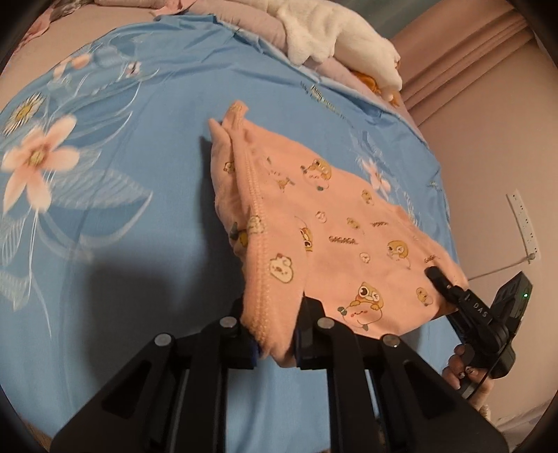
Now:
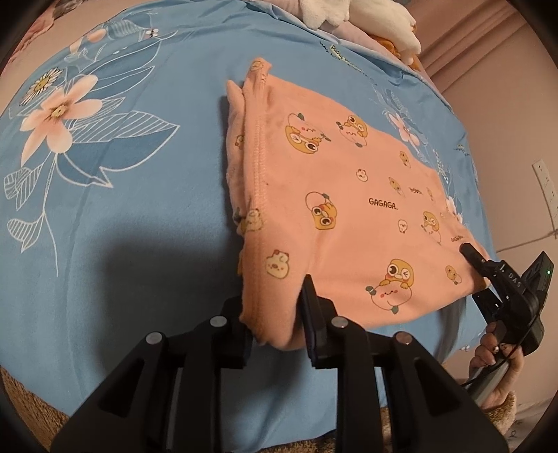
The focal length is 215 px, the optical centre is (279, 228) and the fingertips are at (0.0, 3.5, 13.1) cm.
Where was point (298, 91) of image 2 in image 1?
[268, 136]
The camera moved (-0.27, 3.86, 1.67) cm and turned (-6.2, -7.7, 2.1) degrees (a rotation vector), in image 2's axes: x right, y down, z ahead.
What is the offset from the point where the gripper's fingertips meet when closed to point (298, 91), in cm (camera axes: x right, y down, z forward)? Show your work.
In image 1: (268, 136)
Lens distortion: too large to triangulate
Estimated depth ≈ 19.7 cm
Right of the camera ≈ 2.0 cm
Down from the camera ≈ -14.8 cm
From the fingertips = (right, down, depth) - fingertips = (2.0, -14.8, 19.7) - (0.0, 3.5, 13.1) = (2.0, -18.3, 6.6) cm
Between the fingers? no
